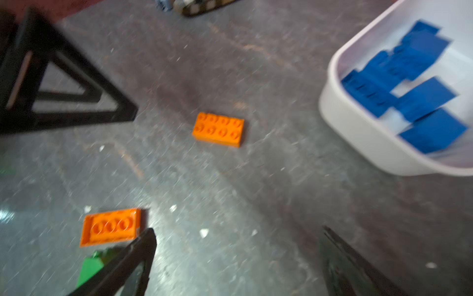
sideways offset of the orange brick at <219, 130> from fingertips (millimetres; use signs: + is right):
-16
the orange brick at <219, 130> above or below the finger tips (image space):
above
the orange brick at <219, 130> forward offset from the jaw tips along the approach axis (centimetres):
14
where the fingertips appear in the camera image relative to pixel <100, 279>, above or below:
above
